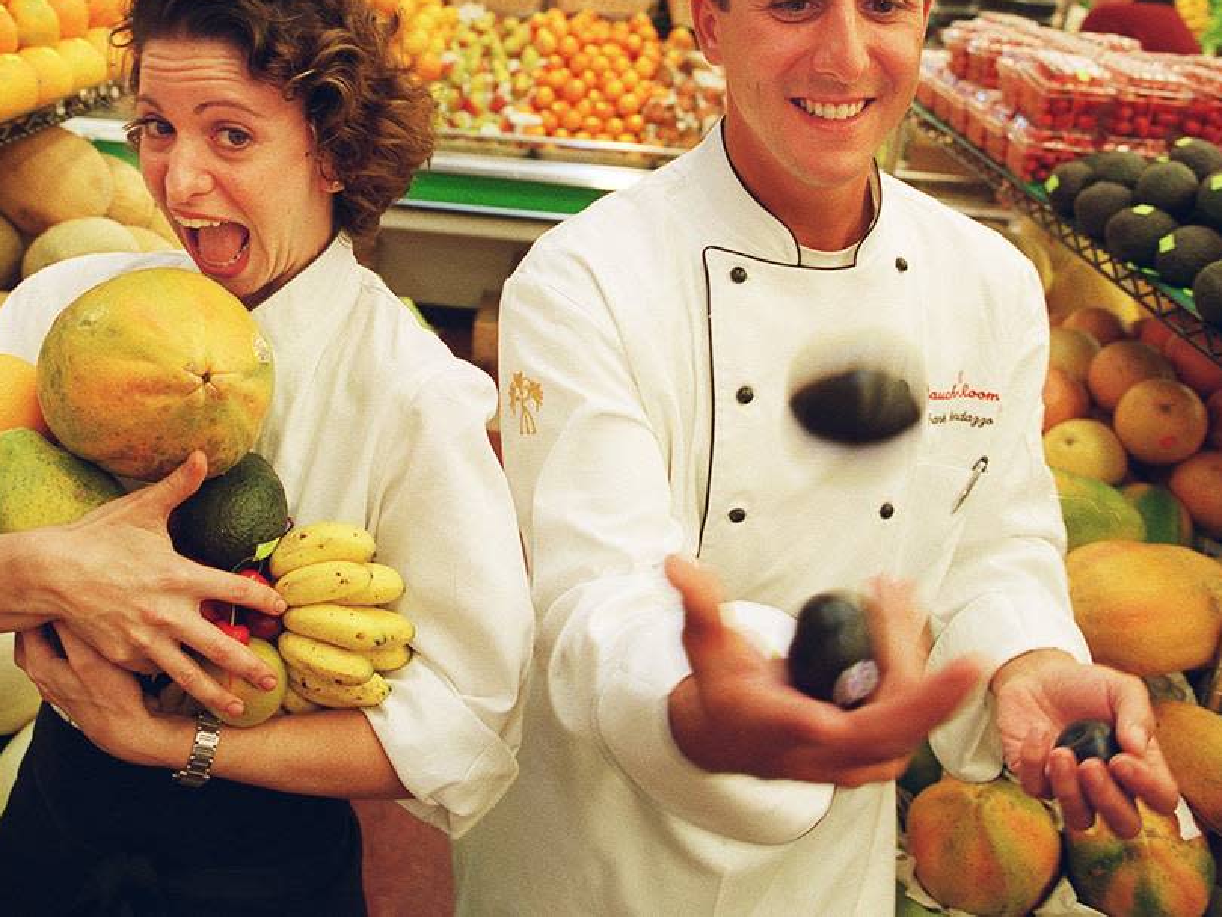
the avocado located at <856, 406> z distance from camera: 96 centimetres
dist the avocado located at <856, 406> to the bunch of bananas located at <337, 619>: 43 centimetres
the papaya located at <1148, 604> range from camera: 131 centimetres
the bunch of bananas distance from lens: 74 centimetres
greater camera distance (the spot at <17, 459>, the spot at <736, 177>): the spot at <736, 177>
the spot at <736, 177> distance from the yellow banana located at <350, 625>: 44 centimetres
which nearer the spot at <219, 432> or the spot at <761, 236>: the spot at <219, 432>
